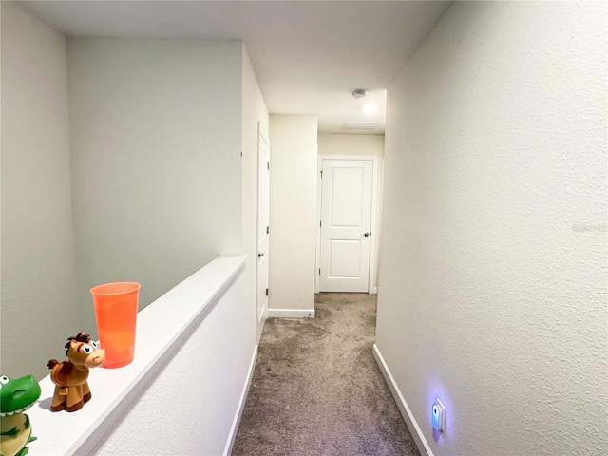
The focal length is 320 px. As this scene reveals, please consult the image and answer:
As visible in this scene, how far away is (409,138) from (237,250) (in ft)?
4.24

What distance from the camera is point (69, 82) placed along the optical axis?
6.23ft

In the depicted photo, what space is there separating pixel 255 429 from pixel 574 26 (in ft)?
7.33

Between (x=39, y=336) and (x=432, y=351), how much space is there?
2064 mm

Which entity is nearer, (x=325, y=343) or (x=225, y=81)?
(x=225, y=81)

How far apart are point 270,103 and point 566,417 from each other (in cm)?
294

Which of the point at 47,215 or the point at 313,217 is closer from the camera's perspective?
the point at 47,215

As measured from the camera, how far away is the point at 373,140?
14.5 ft

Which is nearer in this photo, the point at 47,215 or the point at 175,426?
the point at 175,426

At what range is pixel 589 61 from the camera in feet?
2.48

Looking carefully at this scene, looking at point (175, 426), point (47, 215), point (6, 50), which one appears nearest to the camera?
point (175, 426)

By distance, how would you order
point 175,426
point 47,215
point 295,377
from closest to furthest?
1. point 175,426
2. point 47,215
3. point 295,377

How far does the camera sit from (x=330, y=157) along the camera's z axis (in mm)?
4426

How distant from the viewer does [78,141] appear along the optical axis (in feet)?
6.33

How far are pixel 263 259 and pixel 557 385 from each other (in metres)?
2.50

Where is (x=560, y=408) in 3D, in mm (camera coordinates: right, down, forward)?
(662, 466, 821)

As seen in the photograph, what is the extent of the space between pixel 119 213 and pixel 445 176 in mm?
1890

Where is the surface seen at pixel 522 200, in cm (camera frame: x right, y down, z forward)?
(66, -8, 97)

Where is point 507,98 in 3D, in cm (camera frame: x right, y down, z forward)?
(67, -43, 105)

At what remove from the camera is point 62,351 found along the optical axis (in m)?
1.87

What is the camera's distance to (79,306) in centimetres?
201

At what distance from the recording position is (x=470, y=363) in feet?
4.10

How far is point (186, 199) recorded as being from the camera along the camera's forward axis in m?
1.98
